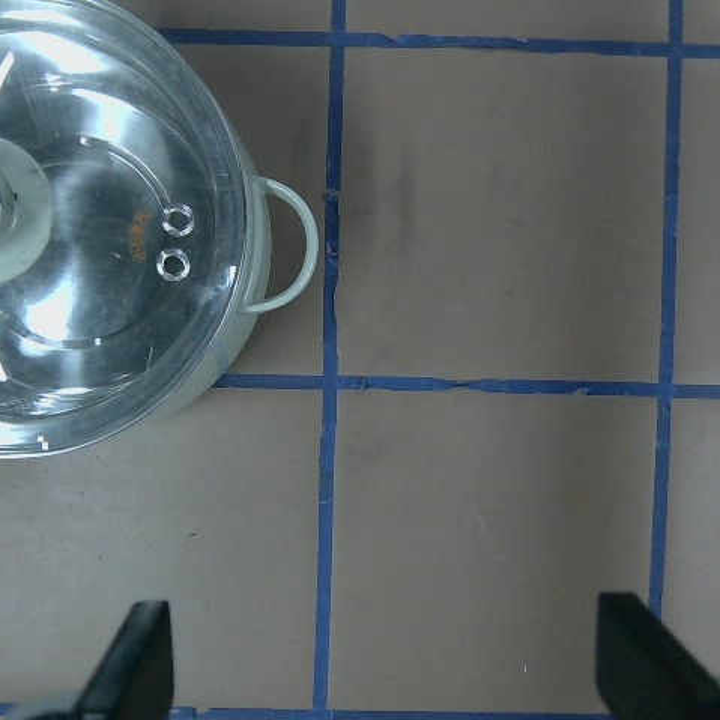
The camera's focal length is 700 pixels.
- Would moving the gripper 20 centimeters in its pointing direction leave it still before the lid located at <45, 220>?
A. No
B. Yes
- A. No
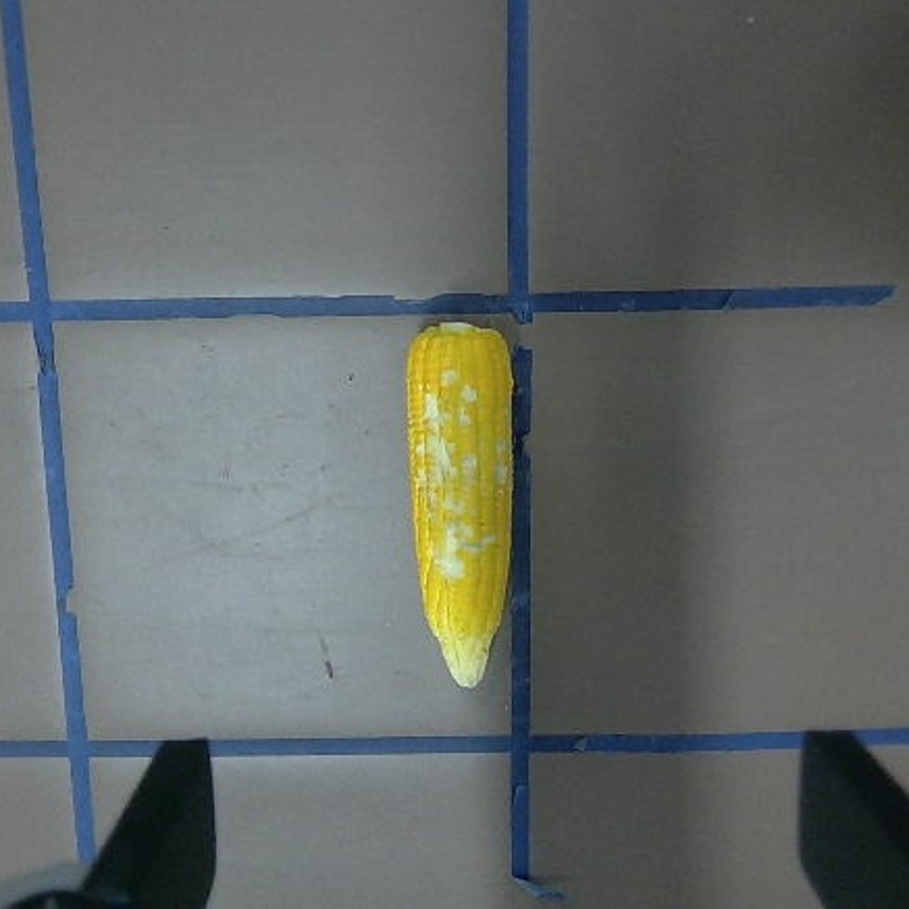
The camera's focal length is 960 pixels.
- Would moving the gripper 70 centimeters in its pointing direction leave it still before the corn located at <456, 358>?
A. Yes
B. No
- B. No
